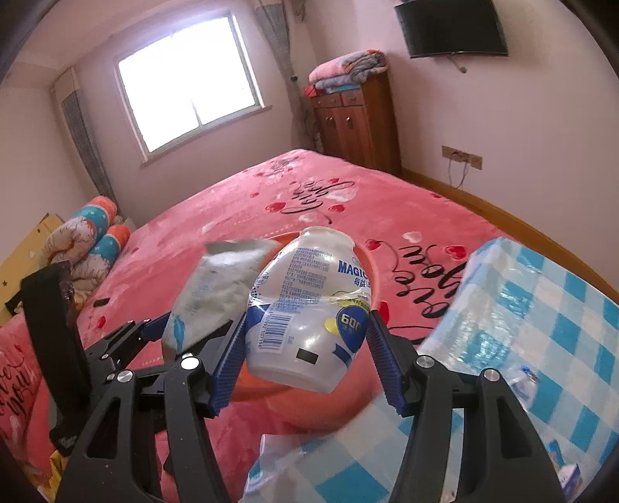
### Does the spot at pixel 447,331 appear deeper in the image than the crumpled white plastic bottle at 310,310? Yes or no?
Yes

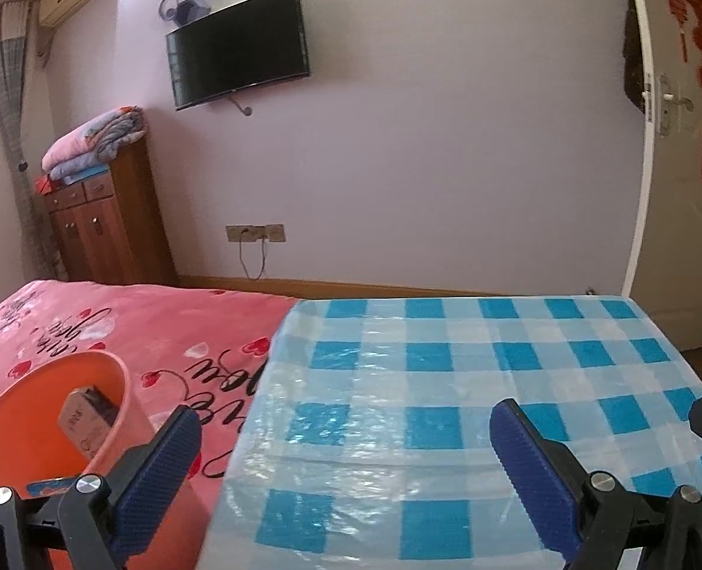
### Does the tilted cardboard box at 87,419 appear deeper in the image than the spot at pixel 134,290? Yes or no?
No

